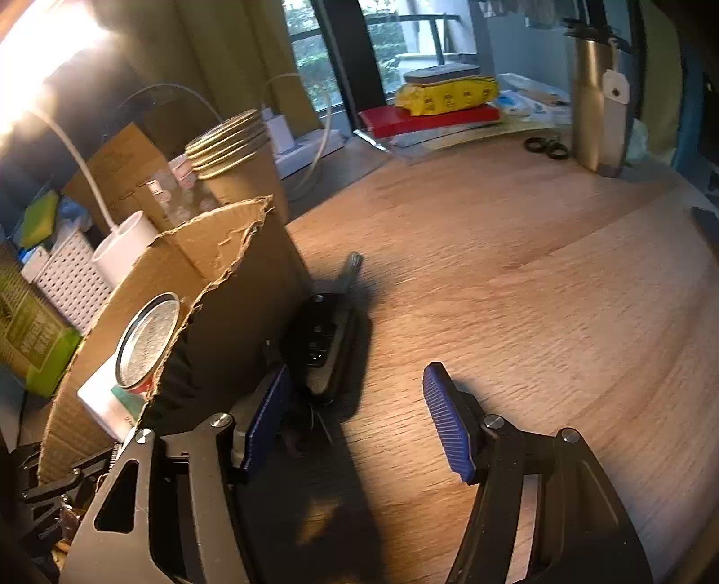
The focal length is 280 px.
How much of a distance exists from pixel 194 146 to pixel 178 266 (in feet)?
0.326

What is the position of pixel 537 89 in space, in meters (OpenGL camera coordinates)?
(0.272, 0.306, -0.260)

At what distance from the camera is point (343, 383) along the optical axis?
5.47 inches

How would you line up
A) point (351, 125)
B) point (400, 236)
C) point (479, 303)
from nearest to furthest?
point (479, 303)
point (400, 236)
point (351, 125)

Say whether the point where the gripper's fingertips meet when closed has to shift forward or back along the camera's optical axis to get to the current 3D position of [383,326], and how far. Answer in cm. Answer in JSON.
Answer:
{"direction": "forward", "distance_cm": 2.6}

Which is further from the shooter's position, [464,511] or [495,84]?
[495,84]

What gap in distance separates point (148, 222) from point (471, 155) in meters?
0.376

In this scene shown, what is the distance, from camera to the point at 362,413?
0.412 feet

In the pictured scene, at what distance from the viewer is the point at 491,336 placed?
5.22 inches

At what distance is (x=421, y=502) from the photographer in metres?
0.090

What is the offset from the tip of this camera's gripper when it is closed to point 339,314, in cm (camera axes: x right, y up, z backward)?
(-1.0, 2.6, -1.8)

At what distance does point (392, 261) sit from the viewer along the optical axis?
0.187 metres

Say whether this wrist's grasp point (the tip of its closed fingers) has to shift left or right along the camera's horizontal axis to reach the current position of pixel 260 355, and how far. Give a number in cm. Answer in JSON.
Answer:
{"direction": "left", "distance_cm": 4.7}

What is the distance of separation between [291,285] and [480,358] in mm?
108

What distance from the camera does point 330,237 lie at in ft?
0.734

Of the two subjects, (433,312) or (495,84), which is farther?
(495,84)

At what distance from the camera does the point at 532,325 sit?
0.128 meters

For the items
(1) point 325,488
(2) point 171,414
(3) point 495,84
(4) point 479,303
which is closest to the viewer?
(2) point 171,414

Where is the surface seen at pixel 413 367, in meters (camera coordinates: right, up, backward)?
(0.030, -0.037, -0.135)

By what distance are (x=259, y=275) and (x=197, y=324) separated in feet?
0.136

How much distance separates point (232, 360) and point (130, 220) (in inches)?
11.07

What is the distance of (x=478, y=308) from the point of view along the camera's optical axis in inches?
5.72

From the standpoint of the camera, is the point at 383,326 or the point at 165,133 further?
the point at 165,133

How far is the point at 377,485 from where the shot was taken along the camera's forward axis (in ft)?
0.330

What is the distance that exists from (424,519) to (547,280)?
148 millimetres

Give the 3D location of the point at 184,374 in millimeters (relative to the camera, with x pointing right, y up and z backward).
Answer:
(-61, -29, -83)

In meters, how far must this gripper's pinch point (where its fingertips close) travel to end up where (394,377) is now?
0.020
